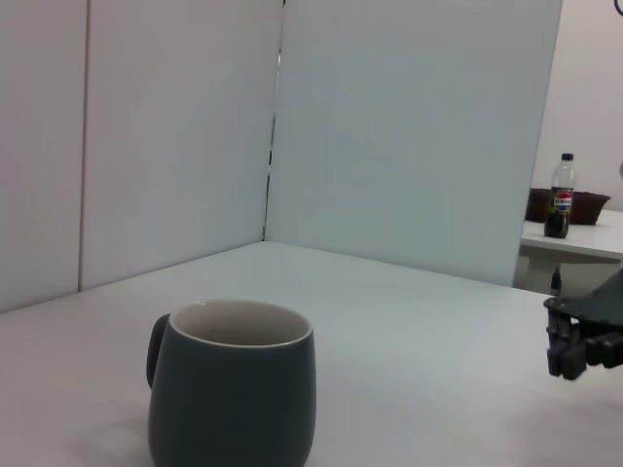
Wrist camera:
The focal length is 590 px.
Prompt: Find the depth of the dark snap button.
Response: no dark snap button in this image

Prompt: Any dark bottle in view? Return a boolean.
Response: true

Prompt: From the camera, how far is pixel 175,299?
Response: 63.9cm

